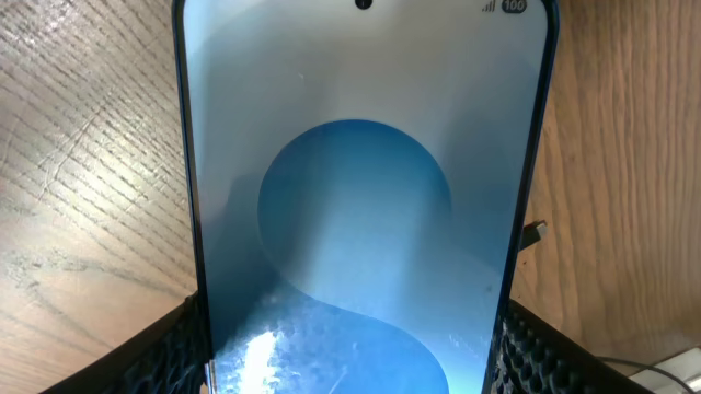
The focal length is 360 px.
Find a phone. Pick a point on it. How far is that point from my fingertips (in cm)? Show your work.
Where the fingertips would meet: at (349, 323), depth ≈ 9.5 cm
Phone: at (364, 102), depth ≈ 7.4 cm
Forward = object depth − fingertip depth = 7.4 − 9.5 = -2.1 cm
Right of the fingertips ≈ 0.3 cm
Down from the fingertips ≈ -5.3 cm
Straight-line distance = √(forward² + right² + down²) = √((-2.1)² + 0.3² + (-5.3)²) = 5.7 cm
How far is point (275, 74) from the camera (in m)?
0.073
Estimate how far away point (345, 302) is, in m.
0.087
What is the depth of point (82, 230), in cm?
17.9
